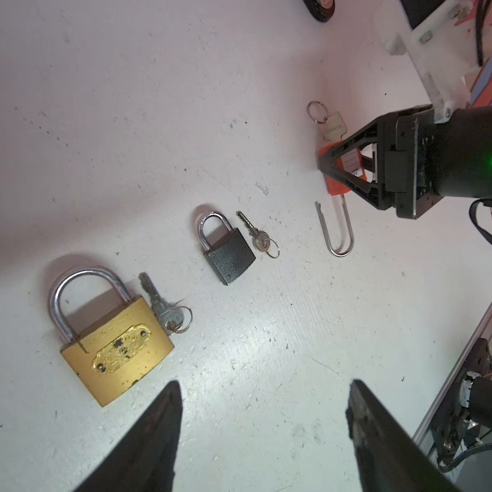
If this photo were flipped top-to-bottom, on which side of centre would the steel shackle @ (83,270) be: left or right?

left

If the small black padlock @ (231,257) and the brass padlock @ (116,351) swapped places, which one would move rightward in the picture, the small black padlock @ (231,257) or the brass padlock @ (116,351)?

the brass padlock

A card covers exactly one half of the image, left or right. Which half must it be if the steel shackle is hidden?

left

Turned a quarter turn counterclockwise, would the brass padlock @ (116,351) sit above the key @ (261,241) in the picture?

no

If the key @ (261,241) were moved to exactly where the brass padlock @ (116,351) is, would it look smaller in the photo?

no

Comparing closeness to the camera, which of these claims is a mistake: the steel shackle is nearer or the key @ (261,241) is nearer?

the key is nearer

